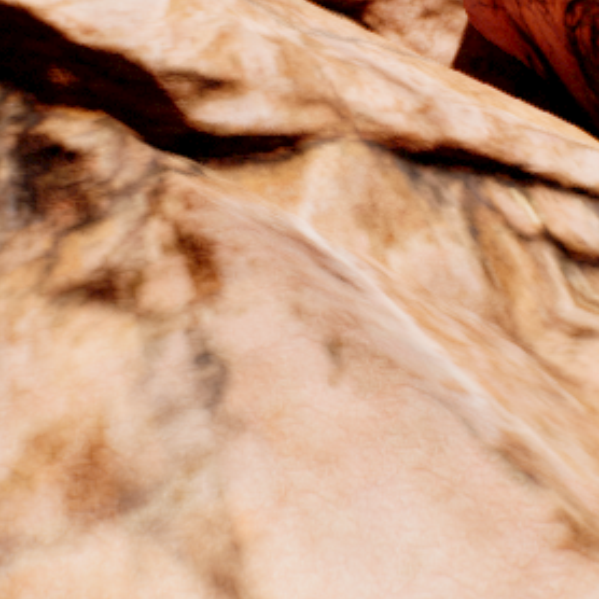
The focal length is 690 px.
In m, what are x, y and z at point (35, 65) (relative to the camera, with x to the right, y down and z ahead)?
(-2.12, -1.92, 5.56)

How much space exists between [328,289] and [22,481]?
1620 millimetres

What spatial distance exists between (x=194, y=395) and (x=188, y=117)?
9.20 ft

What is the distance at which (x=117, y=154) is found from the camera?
15.9 feet

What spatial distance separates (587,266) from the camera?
518 cm

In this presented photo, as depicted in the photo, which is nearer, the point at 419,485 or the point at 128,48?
the point at 419,485

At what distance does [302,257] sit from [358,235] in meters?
0.97

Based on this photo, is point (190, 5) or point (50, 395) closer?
point (50, 395)

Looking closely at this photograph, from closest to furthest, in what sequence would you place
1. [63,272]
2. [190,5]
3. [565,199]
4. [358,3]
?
[63,272], [565,199], [190,5], [358,3]

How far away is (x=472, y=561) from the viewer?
8.42 feet

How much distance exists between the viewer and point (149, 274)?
12.9 ft

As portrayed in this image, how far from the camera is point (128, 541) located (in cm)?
293

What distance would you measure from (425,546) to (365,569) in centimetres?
23

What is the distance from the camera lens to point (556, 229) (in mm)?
5352

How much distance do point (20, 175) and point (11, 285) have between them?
1047 mm

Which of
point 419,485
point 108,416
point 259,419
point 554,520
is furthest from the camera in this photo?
point 108,416

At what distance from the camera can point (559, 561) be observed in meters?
2.49

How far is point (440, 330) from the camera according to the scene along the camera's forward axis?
13.0ft

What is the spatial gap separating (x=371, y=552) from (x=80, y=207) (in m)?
2.88

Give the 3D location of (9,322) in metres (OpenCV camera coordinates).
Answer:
(-1.53, 0.08, 3.94)

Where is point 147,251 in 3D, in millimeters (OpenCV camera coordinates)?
(-856, -309, 4074)

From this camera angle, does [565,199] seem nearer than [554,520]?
No

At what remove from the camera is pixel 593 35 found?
7086mm
